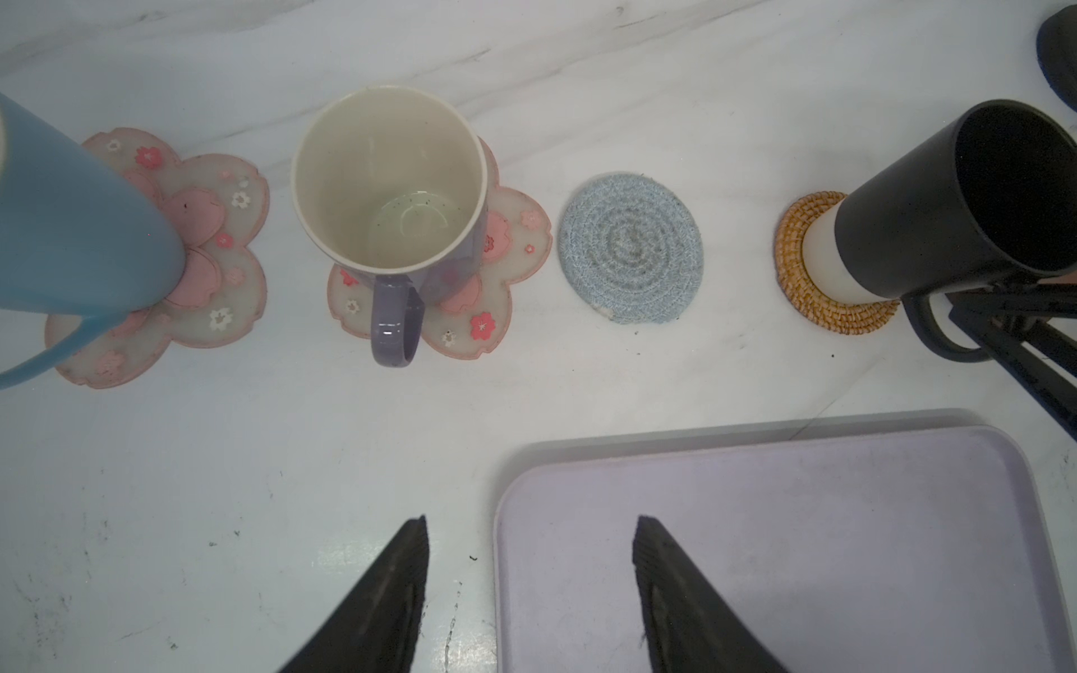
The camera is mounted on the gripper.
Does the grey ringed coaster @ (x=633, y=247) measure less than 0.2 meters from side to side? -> yes
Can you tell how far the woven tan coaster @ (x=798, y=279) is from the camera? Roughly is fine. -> Somewhere near 28 centimeters.
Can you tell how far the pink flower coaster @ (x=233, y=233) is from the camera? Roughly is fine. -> The camera is 24 centimeters from the pink flower coaster @ (x=233, y=233).
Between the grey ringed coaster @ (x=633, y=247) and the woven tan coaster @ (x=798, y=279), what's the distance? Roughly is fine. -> Somewhere around 13 centimeters.
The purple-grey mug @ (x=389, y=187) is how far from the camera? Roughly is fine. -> The purple-grey mug @ (x=389, y=187) sits about 24 centimeters away.
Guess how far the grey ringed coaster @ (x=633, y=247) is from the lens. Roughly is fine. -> It's roughly 27 centimeters from the lens.
